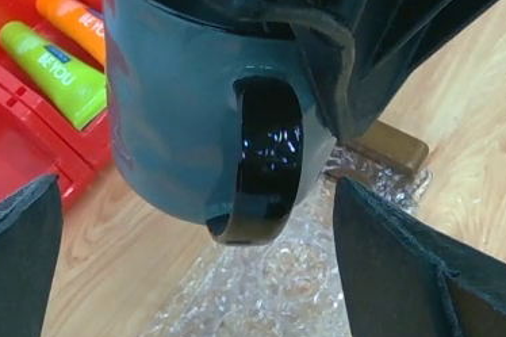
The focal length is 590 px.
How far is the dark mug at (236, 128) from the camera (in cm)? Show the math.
Real span ≈ 7.4 cm
Endpoints: (109, 41), (314, 181)
Span in the image = √((314 - 109)² + (181 - 41)²) = 248 px
Distance = focal length × real span / span in the image = 590 × 7.4 / 248 = 17.6 cm
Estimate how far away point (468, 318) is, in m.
0.076
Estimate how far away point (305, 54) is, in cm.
13.6
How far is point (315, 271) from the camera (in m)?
0.379
